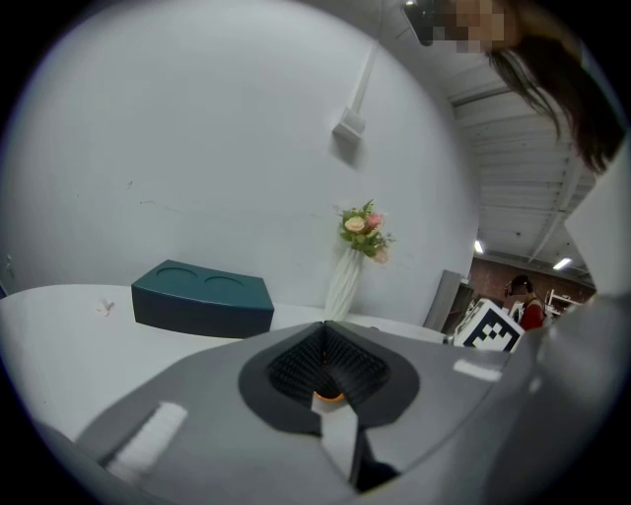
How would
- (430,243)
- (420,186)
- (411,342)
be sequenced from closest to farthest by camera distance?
(411,342), (420,186), (430,243)

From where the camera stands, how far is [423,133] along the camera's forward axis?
21.45 inches

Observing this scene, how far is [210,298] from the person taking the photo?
0.21m

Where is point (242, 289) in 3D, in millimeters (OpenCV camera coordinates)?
(-151, 78, 278)

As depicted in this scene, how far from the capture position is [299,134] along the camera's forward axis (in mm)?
346

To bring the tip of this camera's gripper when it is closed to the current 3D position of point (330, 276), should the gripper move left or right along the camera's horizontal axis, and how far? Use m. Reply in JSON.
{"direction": "right", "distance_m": 0.037}

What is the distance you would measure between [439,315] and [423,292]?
0.30m

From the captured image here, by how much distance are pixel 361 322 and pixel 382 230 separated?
331mm

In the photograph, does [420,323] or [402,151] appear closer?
[402,151]

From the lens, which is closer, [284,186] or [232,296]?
[232,296]

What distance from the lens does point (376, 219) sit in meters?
0.31

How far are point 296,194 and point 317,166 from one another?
0.11 m

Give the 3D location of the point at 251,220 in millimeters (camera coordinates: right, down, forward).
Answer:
(-158, -75, 345)

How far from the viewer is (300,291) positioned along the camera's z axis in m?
0.43

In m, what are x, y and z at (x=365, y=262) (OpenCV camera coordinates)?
(0.173, 0.042, 0.510)

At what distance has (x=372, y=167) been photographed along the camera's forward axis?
1.492ft

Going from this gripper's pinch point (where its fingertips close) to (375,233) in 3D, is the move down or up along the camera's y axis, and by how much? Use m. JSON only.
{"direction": "up", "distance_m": 0.093}

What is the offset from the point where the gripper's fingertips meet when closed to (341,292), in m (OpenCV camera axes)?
(0.055, 0.051, 0.252)

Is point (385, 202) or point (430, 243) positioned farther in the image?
point (430, 243)

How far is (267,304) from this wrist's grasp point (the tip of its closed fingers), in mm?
187

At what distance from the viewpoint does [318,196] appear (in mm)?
402

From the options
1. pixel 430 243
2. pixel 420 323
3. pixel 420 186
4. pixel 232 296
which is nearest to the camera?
pixel 232 296

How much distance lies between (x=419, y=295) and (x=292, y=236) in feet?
2.58

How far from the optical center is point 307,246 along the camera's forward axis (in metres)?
0.41

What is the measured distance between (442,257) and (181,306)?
1171 millimetres

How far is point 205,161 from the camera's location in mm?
274

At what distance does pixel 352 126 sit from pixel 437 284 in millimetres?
1016
